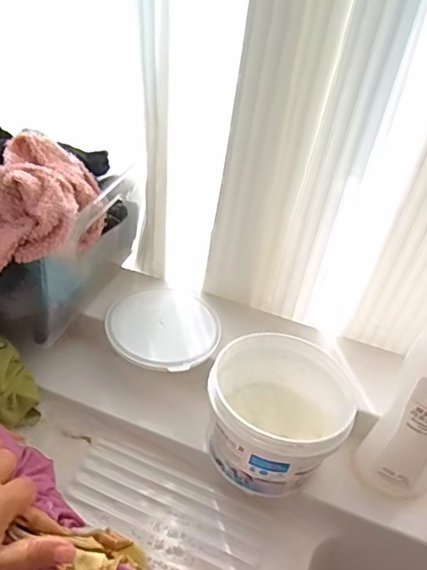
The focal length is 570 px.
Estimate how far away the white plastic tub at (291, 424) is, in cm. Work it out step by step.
Opposite edges: (280, 333), (280, 496)
Real size ≈ 15.5 cm
Apparent size = 496 - 333 = 163 px
Depth = focal length × real size / apparent size = 570 × 15.5 / 163 = 54.2 cm
